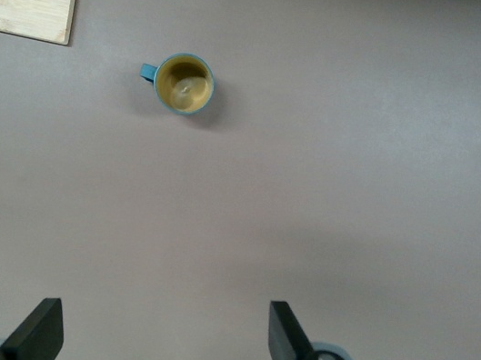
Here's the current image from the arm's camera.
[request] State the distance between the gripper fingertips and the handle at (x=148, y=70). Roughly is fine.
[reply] I'd put it at 0.40 meters.
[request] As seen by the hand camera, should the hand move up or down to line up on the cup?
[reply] Camera frame says up.
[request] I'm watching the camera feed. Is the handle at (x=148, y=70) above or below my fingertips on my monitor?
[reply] The handle at (x=148, y=70) appears above the fingertips in the image.
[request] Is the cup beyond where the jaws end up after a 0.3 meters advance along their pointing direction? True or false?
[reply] true
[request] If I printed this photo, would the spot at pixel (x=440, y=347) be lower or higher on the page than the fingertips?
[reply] The spot at pixel (x=440, y=347) is lower in the photo.
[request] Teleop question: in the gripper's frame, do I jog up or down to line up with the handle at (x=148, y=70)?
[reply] The gripper should go up.
